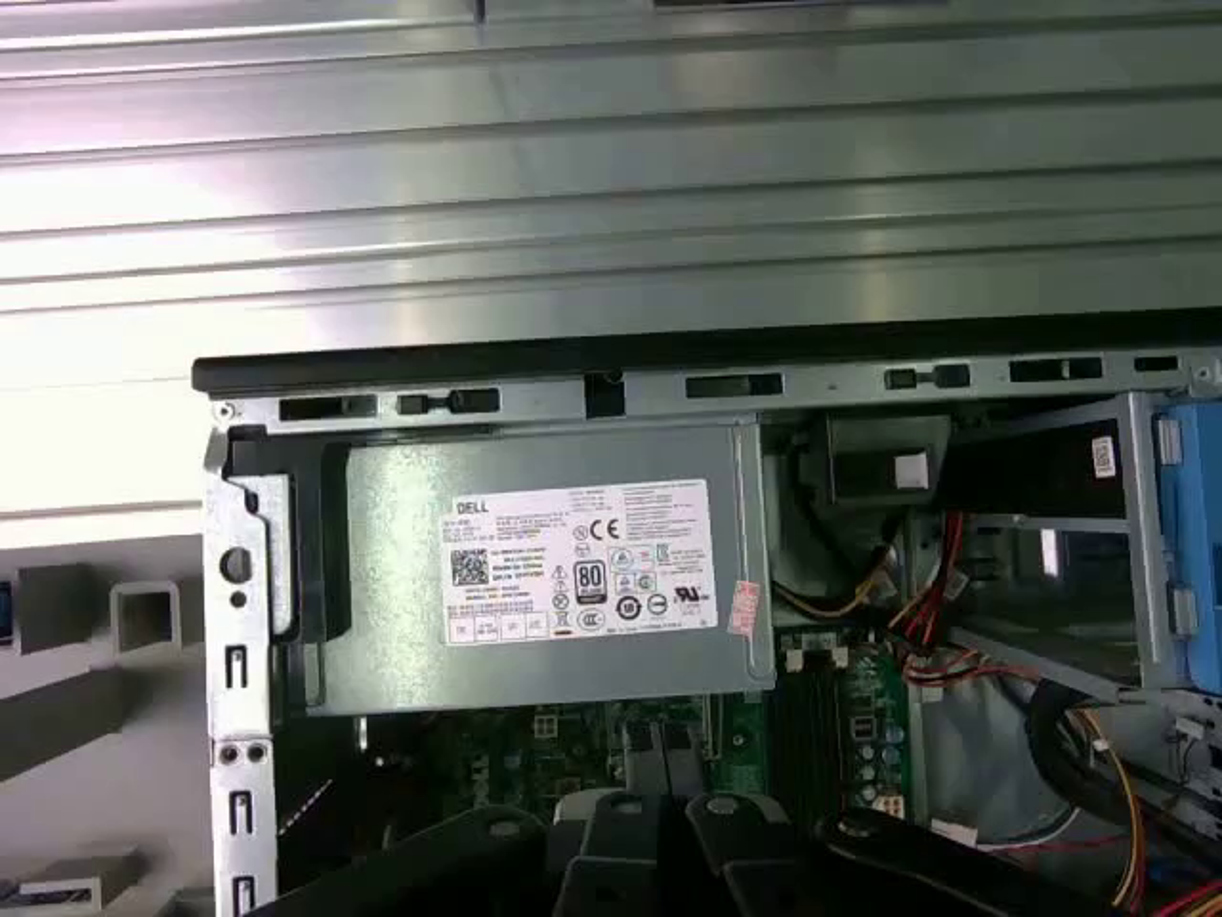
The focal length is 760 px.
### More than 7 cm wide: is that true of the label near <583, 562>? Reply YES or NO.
NO

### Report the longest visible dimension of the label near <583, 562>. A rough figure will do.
About 8 cm

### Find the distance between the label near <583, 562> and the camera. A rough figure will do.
About 22 cm

